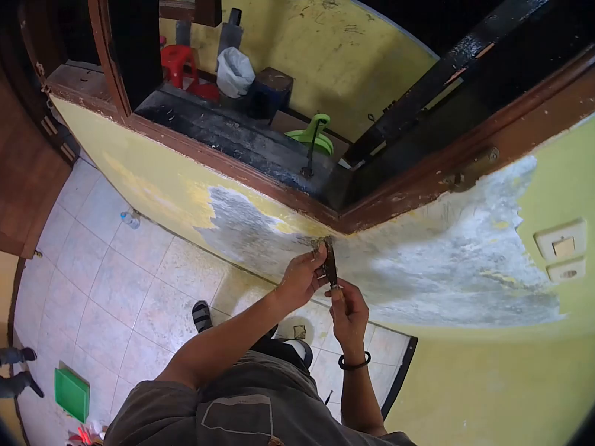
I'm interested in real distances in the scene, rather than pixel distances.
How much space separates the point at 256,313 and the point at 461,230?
0.343 m

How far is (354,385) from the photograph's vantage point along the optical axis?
360mm

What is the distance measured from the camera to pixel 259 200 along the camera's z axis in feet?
1.272

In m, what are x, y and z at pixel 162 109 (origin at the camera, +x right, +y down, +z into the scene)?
(-0.220, -0.187, 0.293)

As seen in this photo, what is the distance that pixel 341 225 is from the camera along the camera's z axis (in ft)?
1.187

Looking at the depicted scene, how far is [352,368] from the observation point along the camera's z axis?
36.8 centimetres

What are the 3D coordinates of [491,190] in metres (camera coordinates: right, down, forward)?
(0.185, -0.031, 0.159)

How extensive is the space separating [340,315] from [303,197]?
0.221 meters

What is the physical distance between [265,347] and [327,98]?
6.014 ft

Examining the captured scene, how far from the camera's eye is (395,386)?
1357mm

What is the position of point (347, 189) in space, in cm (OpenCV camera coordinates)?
(8.1, -5.4, 36.2)

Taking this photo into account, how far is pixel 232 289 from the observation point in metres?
1.310

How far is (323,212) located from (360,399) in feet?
1.249

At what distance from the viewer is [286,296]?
0.395 metres

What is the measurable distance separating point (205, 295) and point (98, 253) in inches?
30.75

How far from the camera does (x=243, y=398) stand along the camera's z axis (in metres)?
0.259

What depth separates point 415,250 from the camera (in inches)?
12.80

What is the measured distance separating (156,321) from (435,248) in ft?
4.690

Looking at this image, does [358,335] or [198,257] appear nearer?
[358,335]
